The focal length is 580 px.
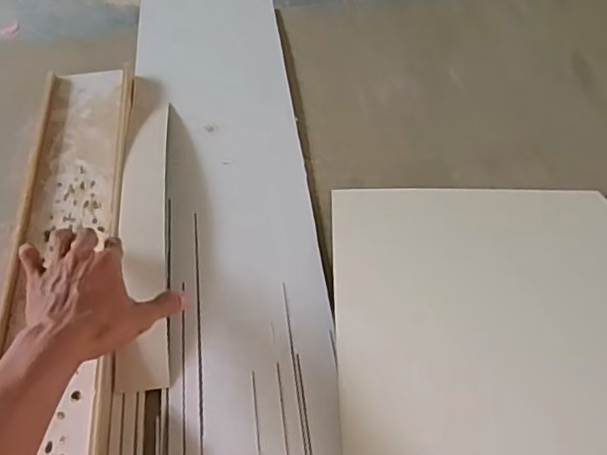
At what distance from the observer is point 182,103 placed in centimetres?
77.0

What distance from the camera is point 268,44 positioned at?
863 millimetres

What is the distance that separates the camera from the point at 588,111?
0.79 m

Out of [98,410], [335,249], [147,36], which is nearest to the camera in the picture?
[98,410]

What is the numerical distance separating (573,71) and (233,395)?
0.65 m

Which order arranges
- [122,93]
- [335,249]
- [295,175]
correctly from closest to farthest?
[335,249], [295,175], [122,93]

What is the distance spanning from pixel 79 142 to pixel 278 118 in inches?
9.96

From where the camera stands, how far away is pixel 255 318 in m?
0.58

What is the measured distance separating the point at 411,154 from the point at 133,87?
0.38 meters

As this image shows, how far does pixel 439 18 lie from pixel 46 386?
74.3cm

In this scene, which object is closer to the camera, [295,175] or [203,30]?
[295,175]

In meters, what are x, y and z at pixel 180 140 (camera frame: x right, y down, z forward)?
(-0.153, -0.109, 0.721)

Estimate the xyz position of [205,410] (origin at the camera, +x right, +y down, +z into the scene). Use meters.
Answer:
(-0.089, 0.165, 0.524)

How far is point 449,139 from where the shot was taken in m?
0.75

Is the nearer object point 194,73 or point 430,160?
point 430,160

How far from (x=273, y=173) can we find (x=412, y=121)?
0.20 m

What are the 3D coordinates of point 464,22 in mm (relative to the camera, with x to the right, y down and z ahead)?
(238, -305, 872)

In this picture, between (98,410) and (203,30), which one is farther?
(203,30)

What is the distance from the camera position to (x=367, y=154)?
71.9cm

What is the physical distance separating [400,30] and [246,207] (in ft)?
1.28

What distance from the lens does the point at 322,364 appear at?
54.7cm

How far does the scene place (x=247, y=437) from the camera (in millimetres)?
510

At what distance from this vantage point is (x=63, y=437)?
0.50 metres
